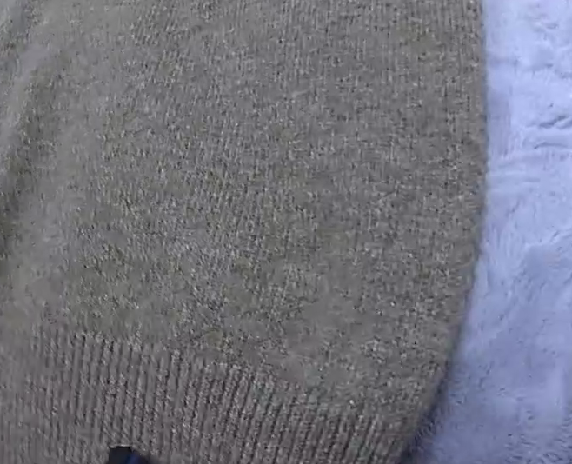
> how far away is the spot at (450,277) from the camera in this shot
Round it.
4 inches
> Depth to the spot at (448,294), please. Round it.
4 inches
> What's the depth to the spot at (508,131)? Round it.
4 inches
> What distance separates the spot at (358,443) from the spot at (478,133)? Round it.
3 inches
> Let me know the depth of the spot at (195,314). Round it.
5 inches
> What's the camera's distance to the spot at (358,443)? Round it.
4 inches
